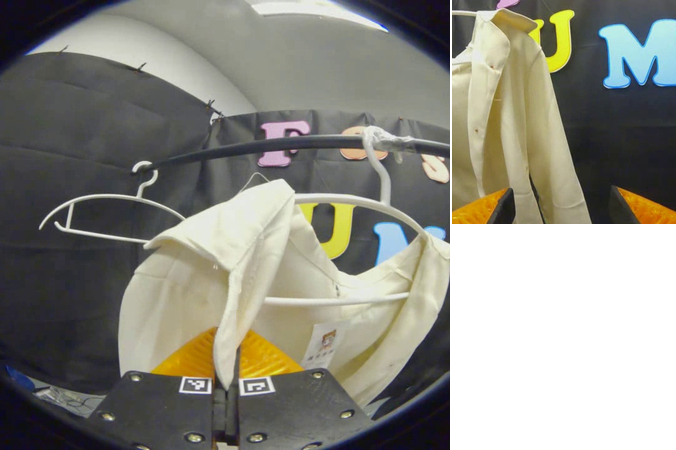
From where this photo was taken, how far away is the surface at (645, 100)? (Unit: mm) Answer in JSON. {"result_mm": 700}
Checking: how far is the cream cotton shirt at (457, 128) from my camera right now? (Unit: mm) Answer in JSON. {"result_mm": 282}
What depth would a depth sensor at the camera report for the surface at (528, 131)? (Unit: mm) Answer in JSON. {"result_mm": 302}
